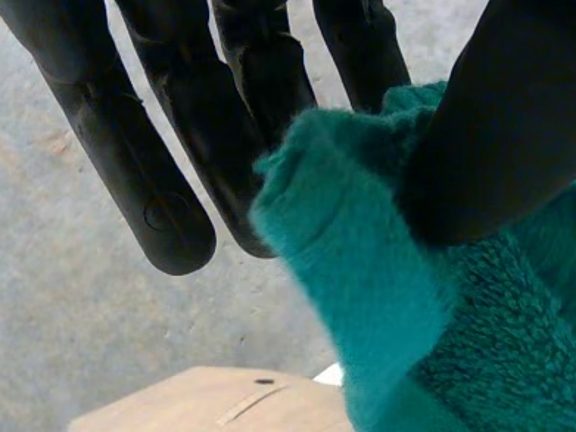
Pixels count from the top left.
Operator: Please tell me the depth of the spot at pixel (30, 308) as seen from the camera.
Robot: 67.3 cm
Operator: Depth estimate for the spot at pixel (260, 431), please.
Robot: 41.0 cm
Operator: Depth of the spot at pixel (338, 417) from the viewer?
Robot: 42.3 cm
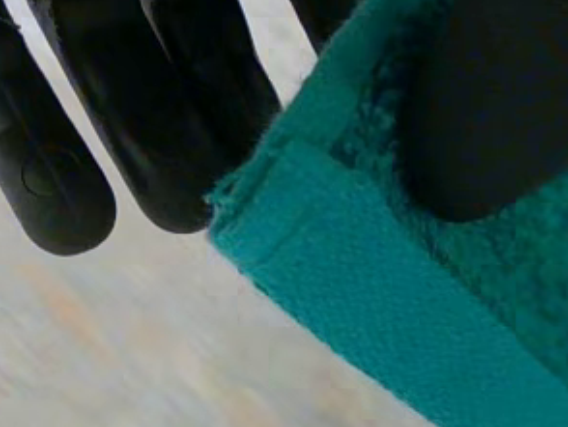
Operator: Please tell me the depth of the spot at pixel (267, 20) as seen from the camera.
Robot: 58.8 cm
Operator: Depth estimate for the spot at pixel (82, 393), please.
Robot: 58.6 cm
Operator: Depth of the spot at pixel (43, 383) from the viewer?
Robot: 59.6 cm
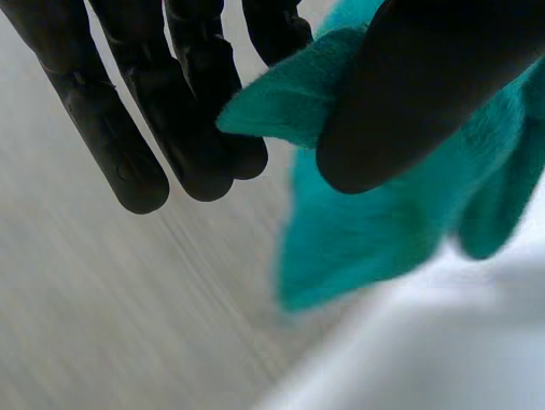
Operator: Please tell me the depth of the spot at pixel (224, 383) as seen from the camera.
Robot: 57.9 cm
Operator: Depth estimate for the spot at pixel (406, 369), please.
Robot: 46.8 cm
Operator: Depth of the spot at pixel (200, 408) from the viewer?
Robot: 56.0 cm
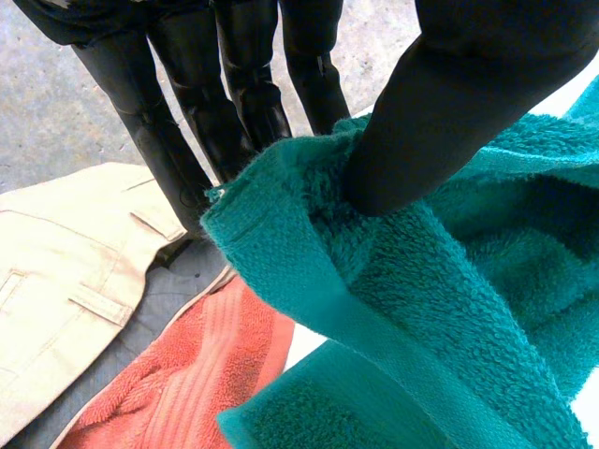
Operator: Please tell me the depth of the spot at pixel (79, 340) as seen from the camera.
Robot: 25.3 cm
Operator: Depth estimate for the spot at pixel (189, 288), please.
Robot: 29.8 cm
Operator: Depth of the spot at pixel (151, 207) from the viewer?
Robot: 30.8 cm
